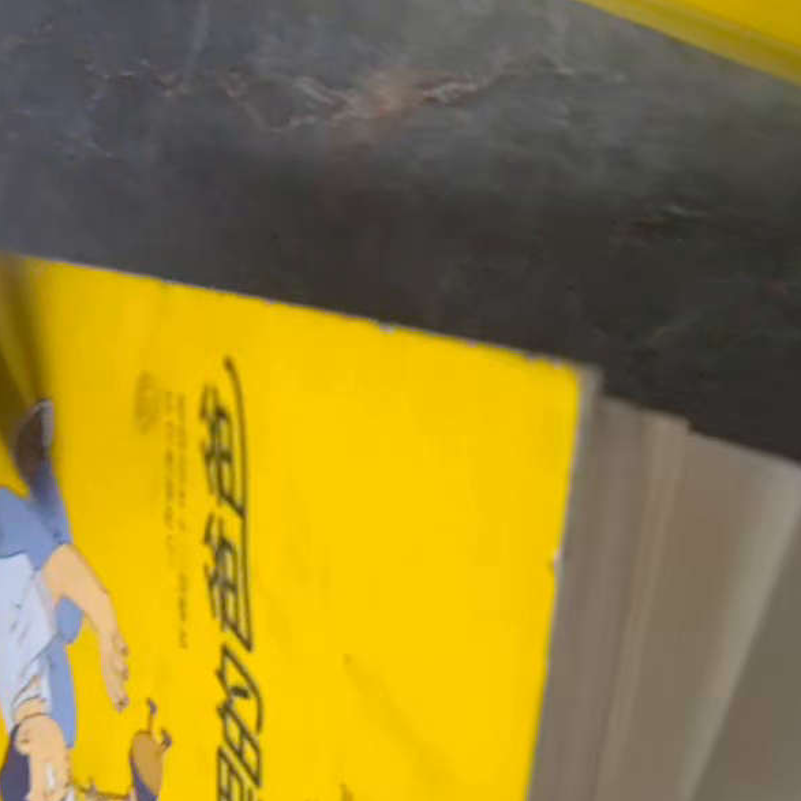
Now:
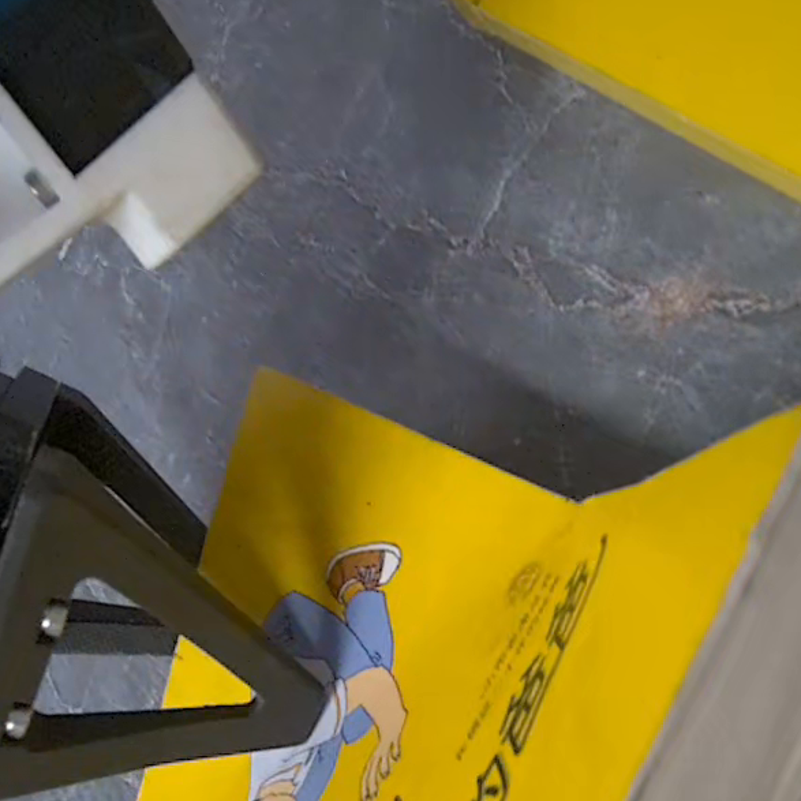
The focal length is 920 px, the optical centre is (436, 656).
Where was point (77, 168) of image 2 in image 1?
moved
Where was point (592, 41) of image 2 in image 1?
out of view
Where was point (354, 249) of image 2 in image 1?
[72, 110]
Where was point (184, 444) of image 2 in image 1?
out of view
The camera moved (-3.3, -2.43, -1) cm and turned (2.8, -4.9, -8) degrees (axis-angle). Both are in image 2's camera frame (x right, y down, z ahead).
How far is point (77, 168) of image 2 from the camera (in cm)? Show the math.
Same point in image 1: it moved, so can't triangulate
Depth ≈ 16.1 cm
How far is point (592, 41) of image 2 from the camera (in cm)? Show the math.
Same point in image 1: out of view, so can't triangulate
Depth ≈ 21.5 cm
